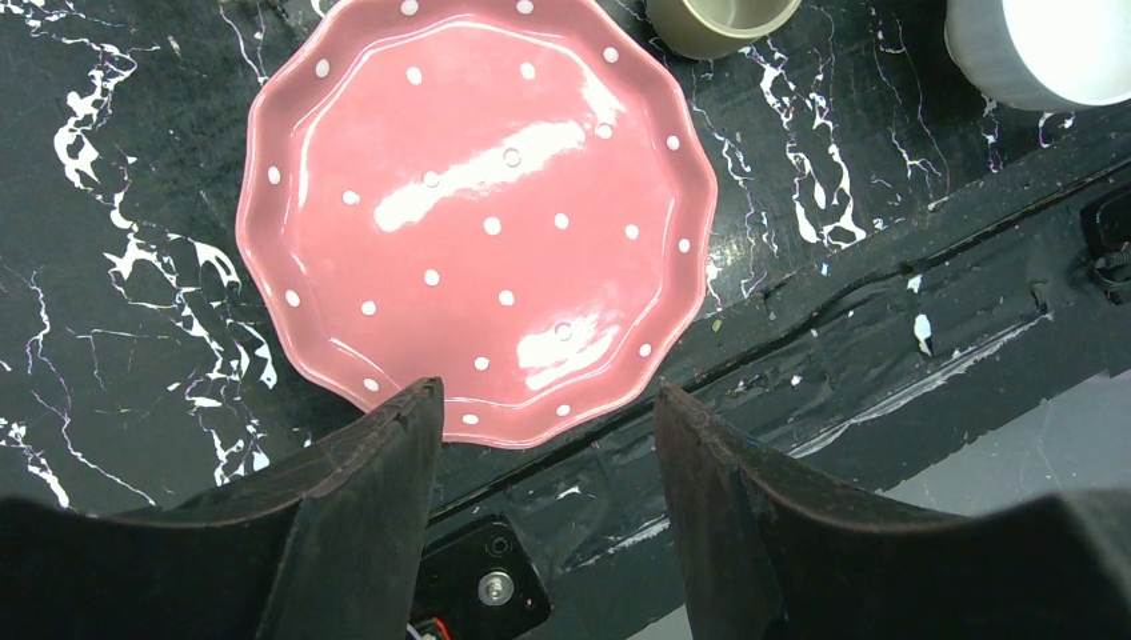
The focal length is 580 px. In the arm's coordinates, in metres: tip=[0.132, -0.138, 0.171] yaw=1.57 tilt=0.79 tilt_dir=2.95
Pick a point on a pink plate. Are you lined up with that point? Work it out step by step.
Pink plate: pixel (476, 200)
Spot straight below the gripper: (504, 339)
Offset right in the picture ≈ -0.011 m
Offset up in the picture ≈ 0.060 m
Picture right, in the arm's axes = (cos(yaw), sin(yaw)) = (cos(1.57), sin(1.57)) = (0.001, 1.000)
Picture up, in the arm's axes = (-sin(yaw), cos(yaw)) = (-1.000, 0.001)
Move = offset right × picture right + offset up × picture up = -0.011 × (0.001, 1.000) + 0.060 × (-1.000, 0.001) = (-0.060, -0.011) m
Target = tip + move = (0.132, -0.138) + (-0.060, -0.011) = (0.072, -0.149) m
Length of the move = √((-0.060)² + (-0.011)²) = 0.061 m
Lined up (within 0.02 m)? 0.061 ≥ 0.02, so no
